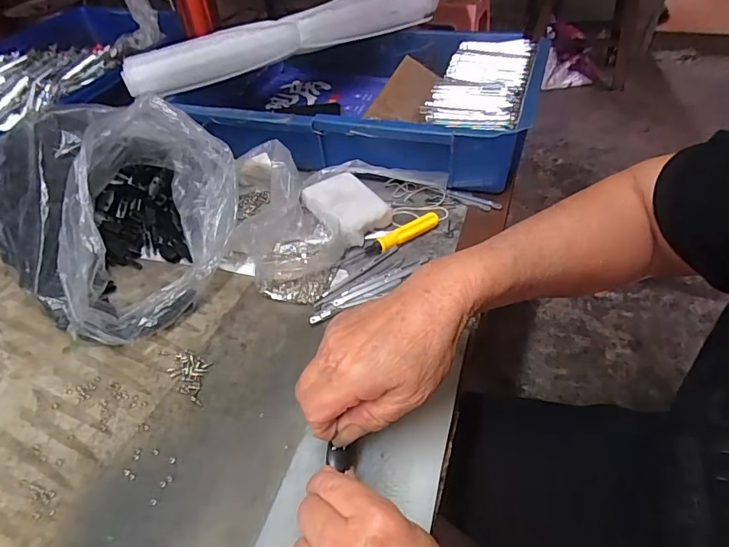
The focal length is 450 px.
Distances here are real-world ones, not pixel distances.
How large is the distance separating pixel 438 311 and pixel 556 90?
183.9 cm

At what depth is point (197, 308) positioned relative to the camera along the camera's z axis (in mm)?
403

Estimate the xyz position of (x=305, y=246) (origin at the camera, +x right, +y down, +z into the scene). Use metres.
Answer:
(-0.057, -0.026, 0.439)

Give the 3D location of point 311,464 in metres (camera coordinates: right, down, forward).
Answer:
(-0.034, 0.122, 0.288)

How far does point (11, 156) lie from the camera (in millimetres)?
442

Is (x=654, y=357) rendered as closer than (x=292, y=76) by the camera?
No

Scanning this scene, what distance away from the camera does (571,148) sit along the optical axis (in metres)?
1.57

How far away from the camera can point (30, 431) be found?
32.9 cm

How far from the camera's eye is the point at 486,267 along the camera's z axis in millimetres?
271

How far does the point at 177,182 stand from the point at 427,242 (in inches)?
10.31

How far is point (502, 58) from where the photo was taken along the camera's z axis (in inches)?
22.01

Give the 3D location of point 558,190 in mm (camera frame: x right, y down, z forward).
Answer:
(624, -267, 1466)

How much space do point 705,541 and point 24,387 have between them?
0.45 m

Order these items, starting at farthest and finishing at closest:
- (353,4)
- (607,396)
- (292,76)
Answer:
(607,396), (292,76), (353,4)

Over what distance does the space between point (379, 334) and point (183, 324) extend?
218mm

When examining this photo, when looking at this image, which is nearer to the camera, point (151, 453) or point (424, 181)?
point (151, 453)

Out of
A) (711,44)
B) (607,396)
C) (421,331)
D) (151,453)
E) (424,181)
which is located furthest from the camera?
(711,44)

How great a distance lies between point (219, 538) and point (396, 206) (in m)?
0.34

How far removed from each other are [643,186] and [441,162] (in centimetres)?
20.2

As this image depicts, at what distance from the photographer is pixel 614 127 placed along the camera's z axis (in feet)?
5.34

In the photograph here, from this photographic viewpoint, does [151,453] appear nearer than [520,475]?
Yes

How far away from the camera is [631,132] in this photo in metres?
1.60

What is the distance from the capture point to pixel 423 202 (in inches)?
19.24
